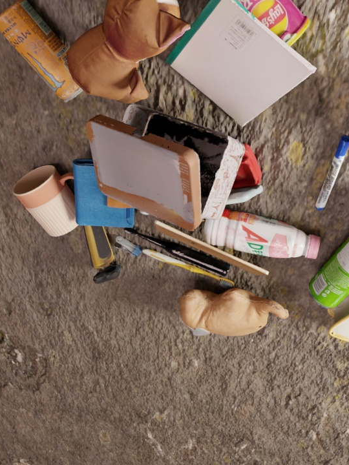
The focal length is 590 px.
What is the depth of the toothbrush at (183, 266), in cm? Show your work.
Edges: (142, 249), (234, 286)
Real size across the view ≈ 19.3 cm
Size in pixels = √((234 - 142)² + (286 - 249)²) = 99 px
Distance = focal length × real size / size in pixels = 590 × 19.3 / 99 = 115.0 cm
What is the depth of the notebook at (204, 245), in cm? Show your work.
Edges: (154, 223), (265, 274)
Real size across the view ≈ 21.7 cm
Size in pixels = √((265 - 154)² + (274 - 223)²) = 122 px
Distance = focal length × real size / size in pixels = 590 × 21.7 / 122 = 104.9 cm
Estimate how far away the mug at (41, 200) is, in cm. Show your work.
Edges: (49, 164), (50, 235)
Real size across the view ≈ 12.9 cm
Size in pixels = √((50 - 49)² + (235 - 164)²) = 71 px
Distance = focal length × real size / size in pixels = 590 × 12.9 / 71 = 107.2 cm
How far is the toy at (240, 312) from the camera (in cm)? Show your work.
Edges: (180, 312), (288, 312)
Real size across the view ≈ 21.3 cm
Size in pixels = 288 - 180 = 108 px
Distance = focal length × real size / size in pixels = 590 × 21.3 / 108 = 116.4 cm
